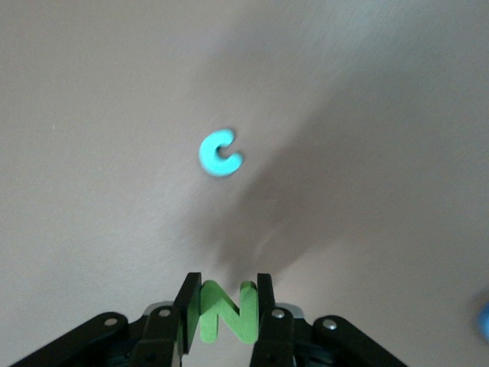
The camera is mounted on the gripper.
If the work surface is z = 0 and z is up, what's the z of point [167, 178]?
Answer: Its height is 0 millimeters.
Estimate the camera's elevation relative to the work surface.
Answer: It's 172 millimeters up.
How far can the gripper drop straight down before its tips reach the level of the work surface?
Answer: I'd estimate 19 millimeters.
